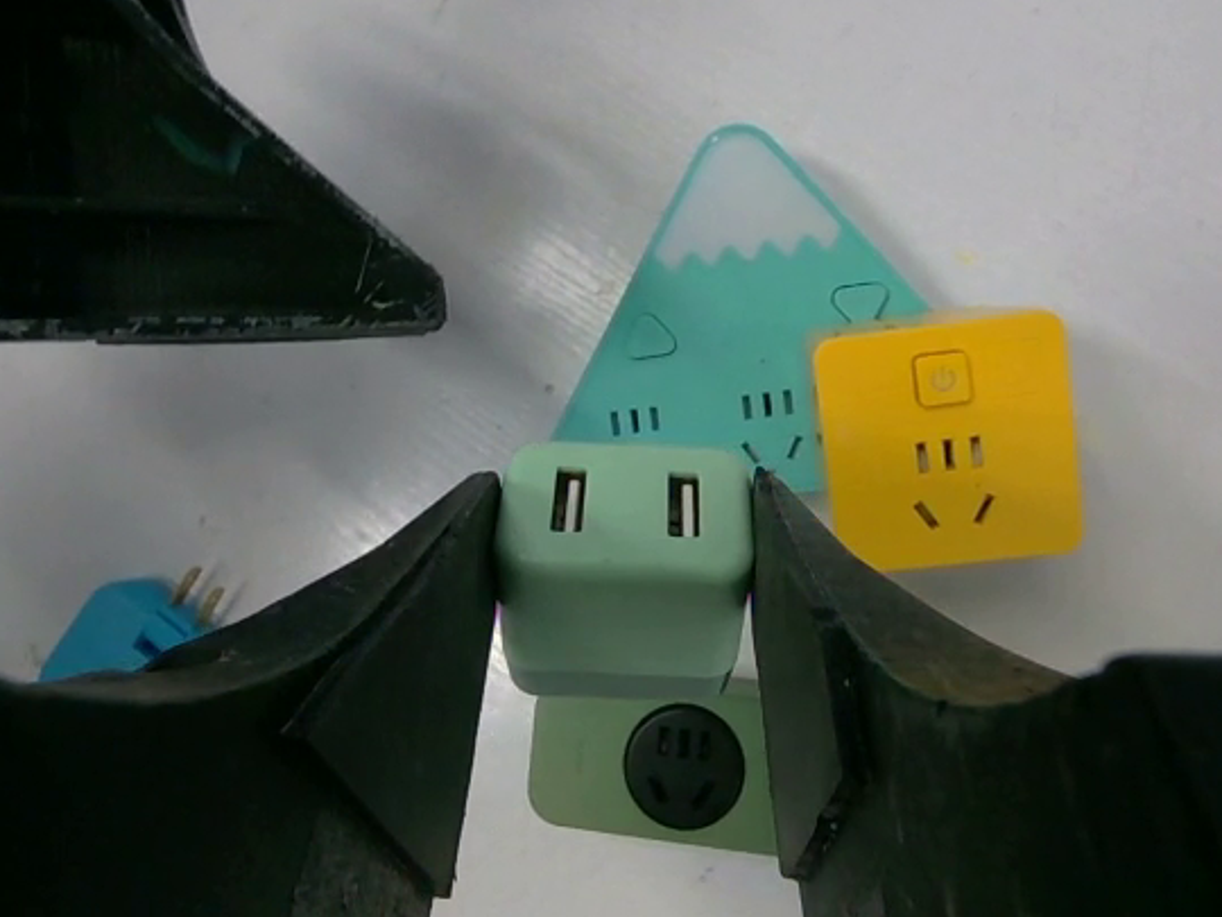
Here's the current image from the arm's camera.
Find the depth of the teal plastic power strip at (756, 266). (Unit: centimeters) about 27.4 centimeters
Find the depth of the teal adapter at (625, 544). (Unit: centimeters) about 13.3 centimeters
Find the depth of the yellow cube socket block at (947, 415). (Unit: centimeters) about 21.1 centimeters
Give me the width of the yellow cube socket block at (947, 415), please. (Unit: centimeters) about 5.9 centimeters
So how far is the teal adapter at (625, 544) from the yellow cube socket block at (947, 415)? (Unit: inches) about 4.3 inches
